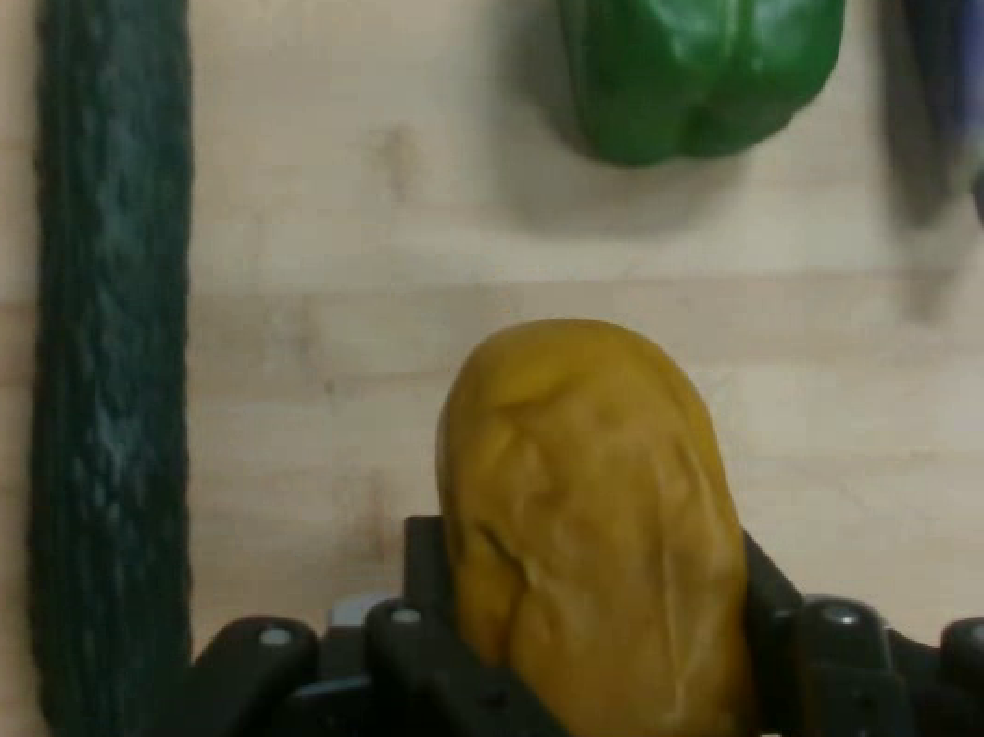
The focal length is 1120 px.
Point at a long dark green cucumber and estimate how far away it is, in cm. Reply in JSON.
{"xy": [112, 389], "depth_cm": 25.2}
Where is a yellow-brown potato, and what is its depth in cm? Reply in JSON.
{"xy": [595, 521], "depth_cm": 14.9}
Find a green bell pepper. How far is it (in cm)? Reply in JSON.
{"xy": [697, 30], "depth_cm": 24.2}
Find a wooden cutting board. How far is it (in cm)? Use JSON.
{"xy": [354, 336], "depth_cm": 28.8}
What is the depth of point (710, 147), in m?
0.276
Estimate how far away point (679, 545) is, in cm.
14.8
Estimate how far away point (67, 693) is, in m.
0.242
